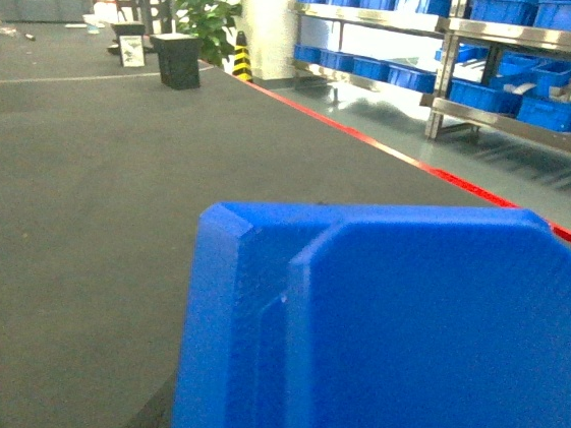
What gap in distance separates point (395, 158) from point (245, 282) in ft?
2.519

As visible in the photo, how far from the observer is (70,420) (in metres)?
0.299

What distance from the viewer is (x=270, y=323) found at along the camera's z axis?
7.1 centimetres

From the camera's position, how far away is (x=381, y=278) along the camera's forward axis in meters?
0.062

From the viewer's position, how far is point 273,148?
0.817 metres

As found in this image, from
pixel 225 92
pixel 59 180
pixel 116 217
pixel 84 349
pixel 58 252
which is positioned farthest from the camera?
pixel 225 92

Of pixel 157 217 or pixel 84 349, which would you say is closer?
pixel 84 349

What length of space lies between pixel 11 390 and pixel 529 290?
375mm

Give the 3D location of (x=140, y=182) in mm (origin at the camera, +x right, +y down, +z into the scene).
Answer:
(-227, -49, 662)

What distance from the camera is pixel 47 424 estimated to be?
0.971ft

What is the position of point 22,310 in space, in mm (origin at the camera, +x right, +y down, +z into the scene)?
(-249, 92, 398)

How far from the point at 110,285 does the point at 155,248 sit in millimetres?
76

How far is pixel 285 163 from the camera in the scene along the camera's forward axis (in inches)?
29.68

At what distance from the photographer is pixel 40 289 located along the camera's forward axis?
426 mm

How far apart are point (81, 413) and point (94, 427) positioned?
0.017 meters

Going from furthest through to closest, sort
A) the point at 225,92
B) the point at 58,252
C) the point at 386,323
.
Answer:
the point at 225,92
the point at 58,252
the point at 386,323

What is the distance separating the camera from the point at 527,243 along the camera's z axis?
0.231 feet

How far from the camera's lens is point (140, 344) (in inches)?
14.34

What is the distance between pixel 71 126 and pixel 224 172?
40.8 cm

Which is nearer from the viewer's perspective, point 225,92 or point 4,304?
point 4,304

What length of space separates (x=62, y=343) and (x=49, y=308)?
54 millimetres

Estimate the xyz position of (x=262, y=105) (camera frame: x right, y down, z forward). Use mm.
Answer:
(-60, -283, 1086)

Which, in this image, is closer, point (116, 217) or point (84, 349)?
point (84, 349)
